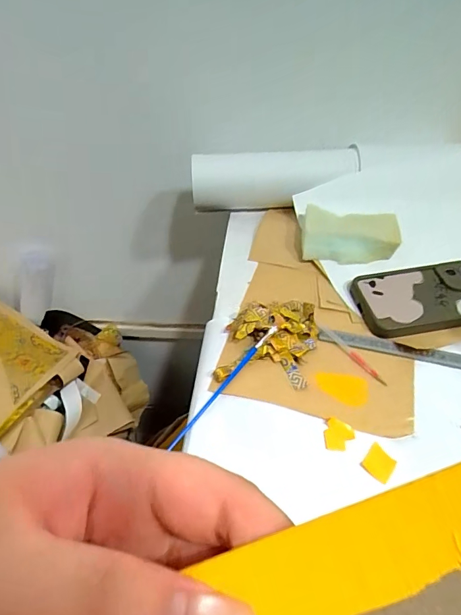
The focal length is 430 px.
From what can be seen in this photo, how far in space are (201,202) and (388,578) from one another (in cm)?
49.8

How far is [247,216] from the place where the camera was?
561mm

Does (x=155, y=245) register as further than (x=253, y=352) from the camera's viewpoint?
Yes

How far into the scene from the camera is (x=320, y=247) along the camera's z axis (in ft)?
1.56

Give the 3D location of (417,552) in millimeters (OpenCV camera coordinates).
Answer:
(42, 55, 96)

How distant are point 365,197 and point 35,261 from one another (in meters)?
0.54

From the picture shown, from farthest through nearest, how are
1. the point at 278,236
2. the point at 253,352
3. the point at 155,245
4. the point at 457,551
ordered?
the point at 155,245 > the point at 278,236 > the point at 253,352 > the point at 457,551

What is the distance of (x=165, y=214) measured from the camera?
26.33 inches

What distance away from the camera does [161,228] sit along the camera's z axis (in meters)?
0.70

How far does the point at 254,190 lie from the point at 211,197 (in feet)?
0.19

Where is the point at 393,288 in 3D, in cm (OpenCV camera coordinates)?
(16.6, -1.9, 43.9)

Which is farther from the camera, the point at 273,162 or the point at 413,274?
the point at 273,162

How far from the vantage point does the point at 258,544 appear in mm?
112

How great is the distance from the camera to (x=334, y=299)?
44.5 cm

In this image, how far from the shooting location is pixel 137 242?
73.3cm

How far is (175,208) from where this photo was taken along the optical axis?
2.149 feet

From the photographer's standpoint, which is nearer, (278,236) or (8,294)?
(278,236)

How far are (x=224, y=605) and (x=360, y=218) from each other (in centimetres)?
43.7

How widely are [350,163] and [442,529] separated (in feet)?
1.62

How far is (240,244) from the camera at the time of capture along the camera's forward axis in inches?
20.09

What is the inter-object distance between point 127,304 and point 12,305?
0.705 feet

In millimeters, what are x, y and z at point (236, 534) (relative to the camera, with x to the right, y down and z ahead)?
(2, 62, 118)

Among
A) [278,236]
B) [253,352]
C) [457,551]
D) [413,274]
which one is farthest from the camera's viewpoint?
[278,236]
